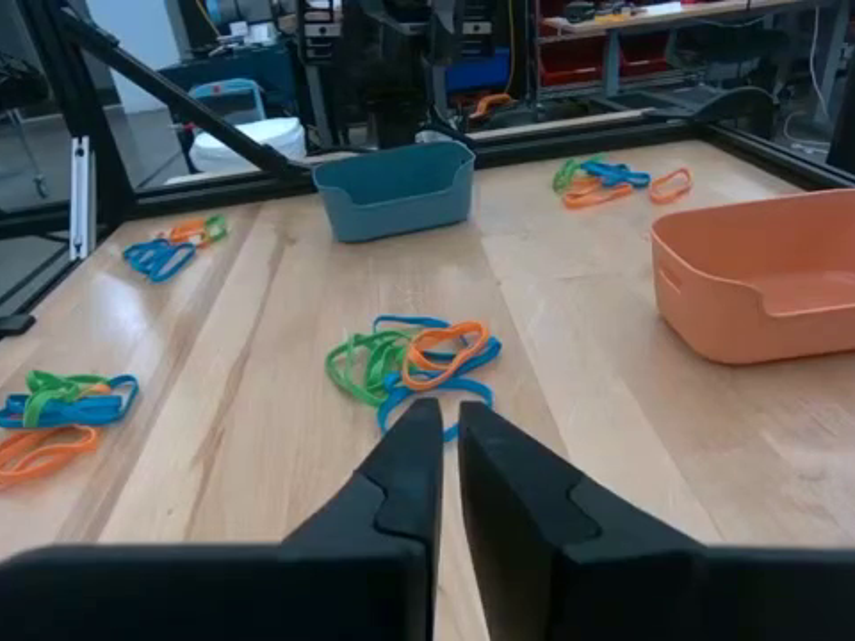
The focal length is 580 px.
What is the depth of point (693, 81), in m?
3.328
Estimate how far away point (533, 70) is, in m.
3.413
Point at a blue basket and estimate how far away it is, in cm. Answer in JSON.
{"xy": [408, 203], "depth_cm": 53.7}
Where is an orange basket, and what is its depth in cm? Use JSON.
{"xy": [820, 273], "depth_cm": 38.0}
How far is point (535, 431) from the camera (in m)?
0.303
